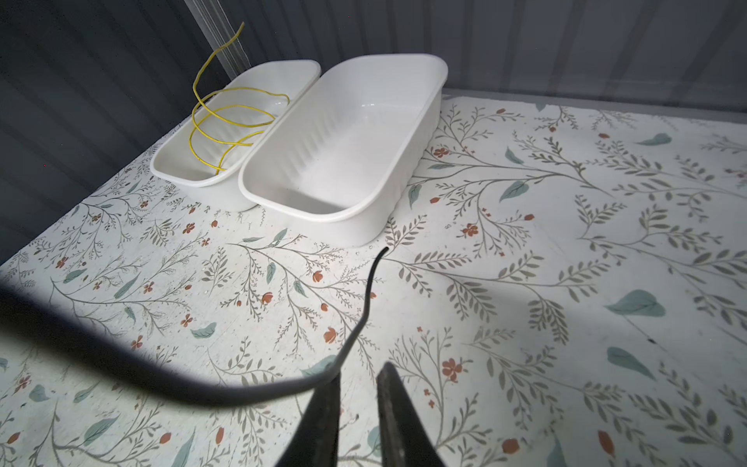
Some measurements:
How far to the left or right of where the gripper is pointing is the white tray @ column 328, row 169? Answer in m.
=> Just about 0.037 metres left.
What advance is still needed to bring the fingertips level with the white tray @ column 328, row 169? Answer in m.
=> Looks like 0.271 metres.
